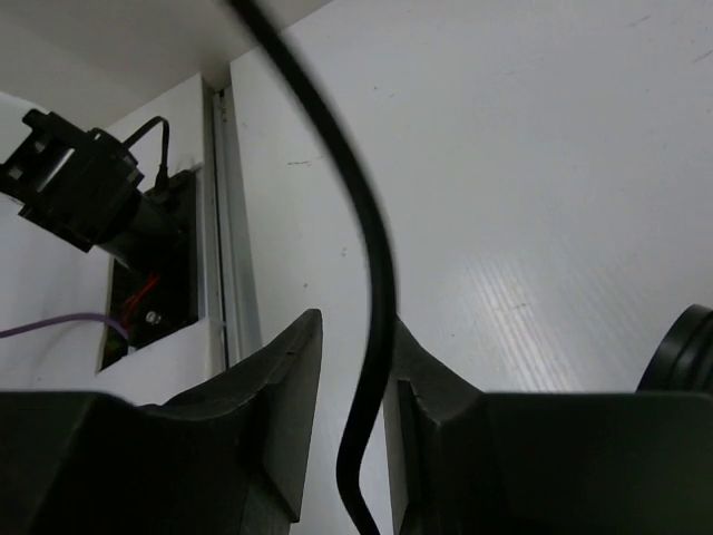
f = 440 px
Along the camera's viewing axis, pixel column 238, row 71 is 0.562m out.
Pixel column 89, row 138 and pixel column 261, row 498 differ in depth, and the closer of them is pixel column 261, row 498.
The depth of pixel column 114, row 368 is 0.384m.
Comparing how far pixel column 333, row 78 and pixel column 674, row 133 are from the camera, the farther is pixel column 333, row 78.
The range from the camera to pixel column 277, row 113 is 0.481m.
